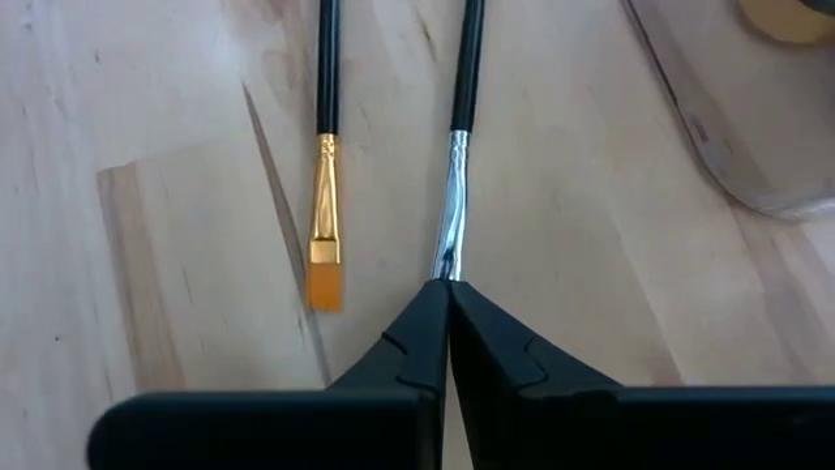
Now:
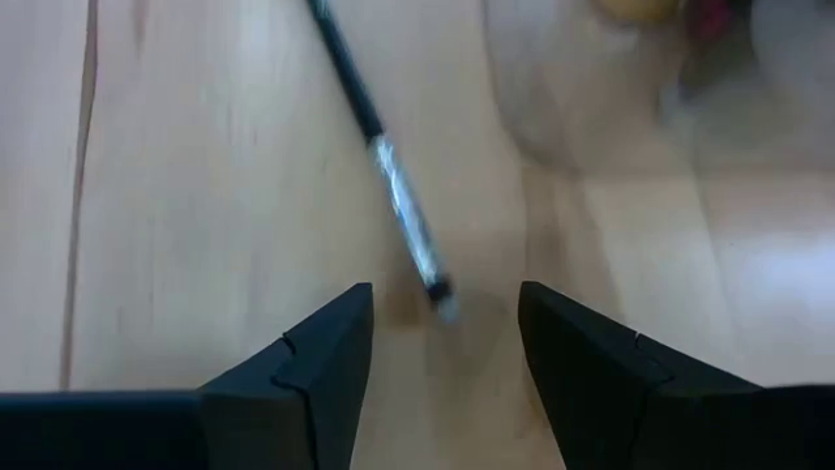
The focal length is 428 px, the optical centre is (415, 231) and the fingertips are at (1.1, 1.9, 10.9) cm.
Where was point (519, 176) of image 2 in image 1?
[738, 232]
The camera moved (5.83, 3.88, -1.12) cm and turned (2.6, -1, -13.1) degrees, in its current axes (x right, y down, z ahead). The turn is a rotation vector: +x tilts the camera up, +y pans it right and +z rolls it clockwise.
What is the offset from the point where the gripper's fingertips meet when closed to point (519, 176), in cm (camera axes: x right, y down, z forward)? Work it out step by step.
Match in image 1: (738, 232)
Lens distortion: small
Corrected for the turn = (738, 232) rotated by (-2.6, 1, 13.1) degrees = (740, 327)
Shift in x = 740 − 519 = 221 px
Pixels from centre = 740 − 415 = 325 px
Depth = (focal length × move right − pixels from centre × move ahead) / shift = (428 × 5.83 − 325 × (-1.12)) / 221 = (2495.24 − (-364)) / 221 = 2859.24 / 221 = 12.9 cm
Right of the camera = (x − centre x) × depth / focal length = (519 − 415) × 12.9 / 428 = 3.1 cm
Down from the camera = (y − centre y) × depth / focal length = (176 − 231) × 12.9 / 428 = -1.7 cm
Offset = (right, down, depth) − fingertips = (3.1, -1.7, 12.9) − (1.1, 1.9, 10.9) = (2.0, -3.6, 2.0) cm
If I closed now, would that point be between the fingertips? no
